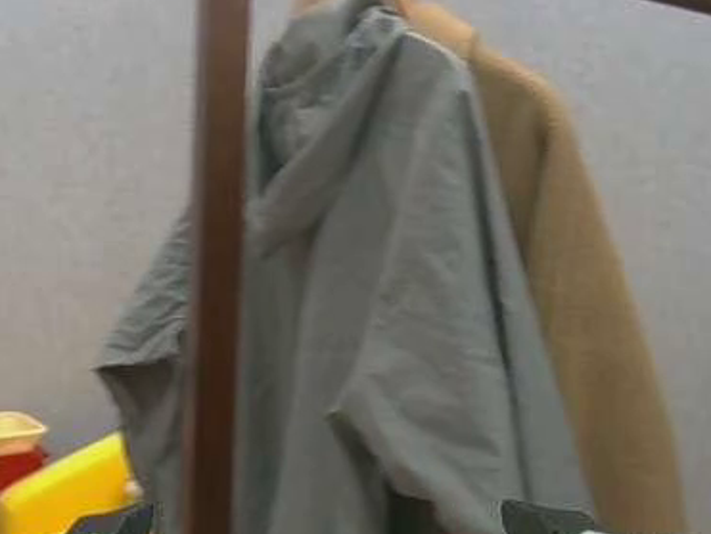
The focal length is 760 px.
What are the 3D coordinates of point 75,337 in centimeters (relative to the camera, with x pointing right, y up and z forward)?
(-82.8, -20.7, 216.9)

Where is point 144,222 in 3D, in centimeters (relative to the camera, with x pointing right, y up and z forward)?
(-65.6, 13.8, 233.0)

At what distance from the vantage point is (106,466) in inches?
71.74

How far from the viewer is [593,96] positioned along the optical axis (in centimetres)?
173.6

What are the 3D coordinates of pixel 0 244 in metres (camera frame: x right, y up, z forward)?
(-0.966, 0.066, 2.000)

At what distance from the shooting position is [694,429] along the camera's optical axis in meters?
1.63

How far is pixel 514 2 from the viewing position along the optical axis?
5.890 feet

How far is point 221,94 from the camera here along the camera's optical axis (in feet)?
1.88

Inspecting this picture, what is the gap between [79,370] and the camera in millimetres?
2175

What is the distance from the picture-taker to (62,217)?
2131 millimetres

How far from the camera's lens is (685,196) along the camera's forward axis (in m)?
1.66

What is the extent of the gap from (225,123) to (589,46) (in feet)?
4.54

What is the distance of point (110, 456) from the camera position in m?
1.82
